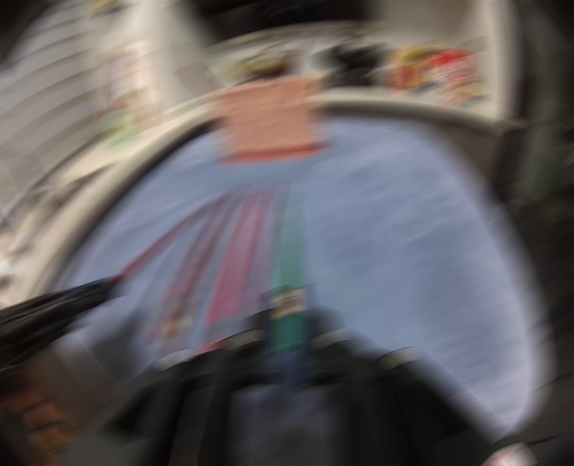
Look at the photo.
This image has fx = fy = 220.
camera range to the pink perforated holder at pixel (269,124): 34.4 cm
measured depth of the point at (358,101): 62.6 cm
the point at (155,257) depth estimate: 24.9 cm
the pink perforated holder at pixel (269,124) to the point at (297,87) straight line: 9.8 cm
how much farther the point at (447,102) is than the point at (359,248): 34.8 cm
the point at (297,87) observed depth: 33.9 cm
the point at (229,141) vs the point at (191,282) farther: the point at (229,141)
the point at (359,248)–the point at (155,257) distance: 24.5 cm
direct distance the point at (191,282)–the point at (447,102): 99.2 cm
